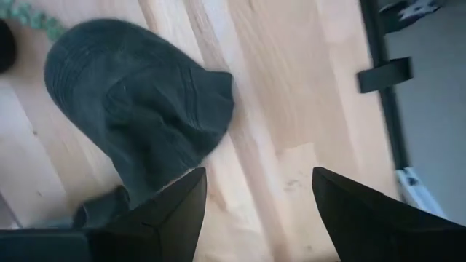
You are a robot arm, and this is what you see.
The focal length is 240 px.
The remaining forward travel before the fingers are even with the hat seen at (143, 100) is 14 cm.
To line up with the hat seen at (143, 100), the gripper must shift left.
